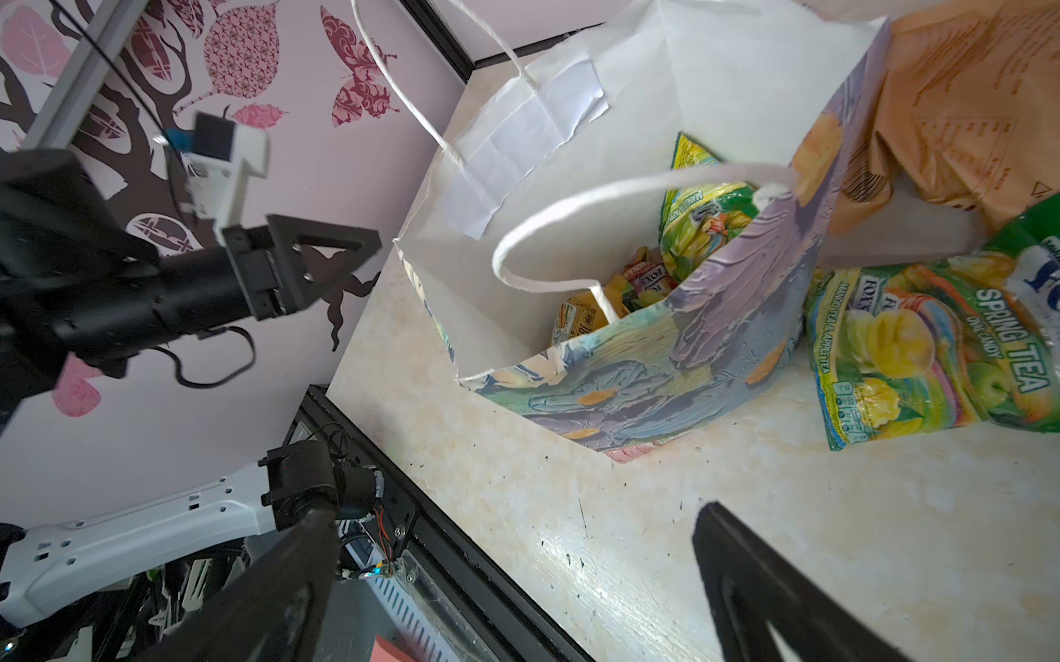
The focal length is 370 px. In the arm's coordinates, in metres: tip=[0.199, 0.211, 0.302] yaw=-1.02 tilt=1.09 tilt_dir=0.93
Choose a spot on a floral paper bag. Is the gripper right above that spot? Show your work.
Floral paper bag: pixel (631, 378)
Where the gripper would land: (714, 527)
Offset right in the picture: about 0.014 m (as if seen from straight overhead; perspective puts the point's pixel left of the landing spot)
Offset up in the picture: about 0.056 m
Picture right, in the arm's axes = (cos(yaw), sin(yaw)) = (cos(-1.02), sin(-1.02)) = (0.523, -0.852)
Picture up, in the arm's axes = (-sin(yaw), cos(yaw)) = (0.852, 0.523)
Move = offset right * picture right + offset up * picture up = 0.014 * (0.523, -0.852) + 0.056 * (0.852, 0.523) = (0.055, 0.017) m
New position = tip + move = (0.199, 0.211) + (0.055, 0.017) = (0.254, 0.228) m
Length of the move = sqrt(0.055^2 + 0.017^2) = 0.058 m
Lined up (within 0.02 m)? 0.058 >= 0.02, so no
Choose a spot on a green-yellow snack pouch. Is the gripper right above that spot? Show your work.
Green-yellow snack pouch: pixel (705, 211)
Where the gripper would land: (714, 527)
Offset right in the picture: about 0.062 m (as if seen from straight overhead; perspective puts the point's pixel left of the landing spot)
Offset up in the picture: about 0.192 m
Picture right, in the arm's axes = (cos(yaw), sin(yaw)) = (cos(-1.02), sin(-1.02)) = (0.523, -0.852)
Picture up, in the arm's axes = (-sin(yaw), cos(yaw)) = (0.852, 0.523)
Move = offset right * picture right + offset up * picture up = 0.062 * (0.523, -0.852) + 0.192 * (0.852, 0.523) = (0.196, 0.048) m
New position = tip + move = (0.199, 0.211) + (0.196, 0.048) = (0.395, 0.259) m
Length of the move = sqrt(0.196^2 + 0.048^2) = 0.202 m
Lined up (within 0.02 m)? 0.202 >= 0.02, so no
